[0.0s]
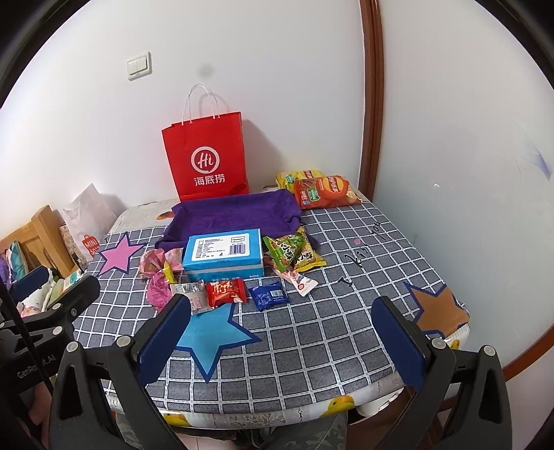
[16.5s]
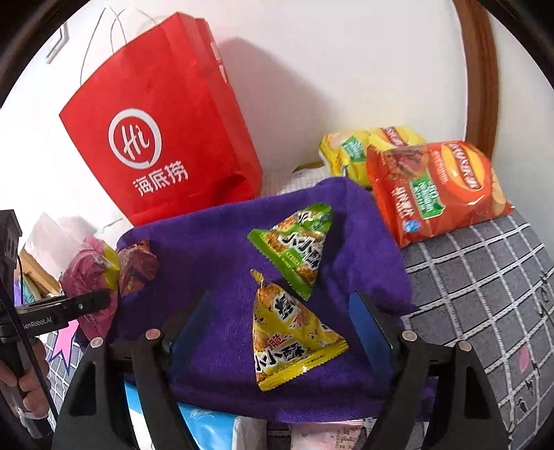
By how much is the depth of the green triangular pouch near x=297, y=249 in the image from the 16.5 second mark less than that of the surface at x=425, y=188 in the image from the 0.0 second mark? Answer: 35.7cm
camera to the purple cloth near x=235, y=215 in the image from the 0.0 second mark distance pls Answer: about 59.4cm
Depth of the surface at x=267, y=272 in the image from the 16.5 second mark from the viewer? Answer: about 20.4cm
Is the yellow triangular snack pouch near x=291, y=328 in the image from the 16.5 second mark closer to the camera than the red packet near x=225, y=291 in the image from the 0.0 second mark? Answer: yes
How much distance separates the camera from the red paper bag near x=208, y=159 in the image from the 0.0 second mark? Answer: about 55.8cm
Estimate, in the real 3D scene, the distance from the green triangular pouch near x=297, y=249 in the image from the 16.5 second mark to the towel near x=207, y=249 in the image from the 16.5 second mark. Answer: about 12.7cm
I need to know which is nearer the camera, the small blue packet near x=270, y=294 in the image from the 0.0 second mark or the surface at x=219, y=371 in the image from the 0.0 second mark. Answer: the surface at x=219, y=371 in the image from the 0.0 second mark
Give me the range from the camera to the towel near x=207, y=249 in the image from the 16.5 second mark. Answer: about 24.5cm
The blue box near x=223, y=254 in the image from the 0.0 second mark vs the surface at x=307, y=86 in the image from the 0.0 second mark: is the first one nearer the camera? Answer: yes
